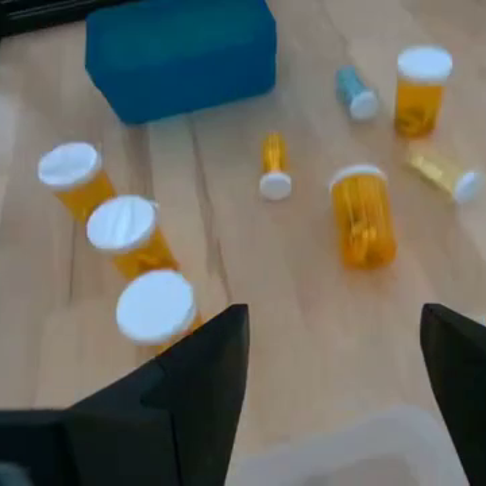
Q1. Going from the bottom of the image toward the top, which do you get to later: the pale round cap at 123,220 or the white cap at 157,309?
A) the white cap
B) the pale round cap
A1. B) the pale round cap

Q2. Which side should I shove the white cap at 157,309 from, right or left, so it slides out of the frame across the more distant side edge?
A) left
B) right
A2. A) left

